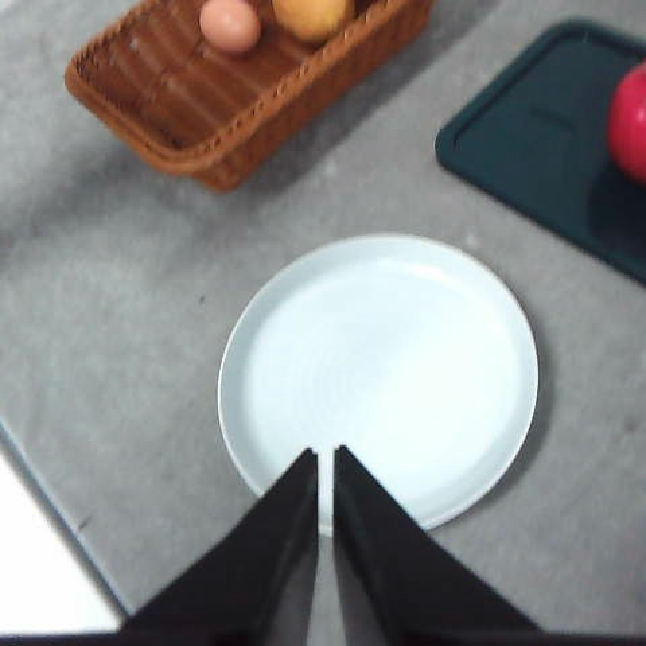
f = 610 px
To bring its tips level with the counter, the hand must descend 220 mm.
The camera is 339 mm above the counter.
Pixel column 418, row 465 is 0 mm above the counter.
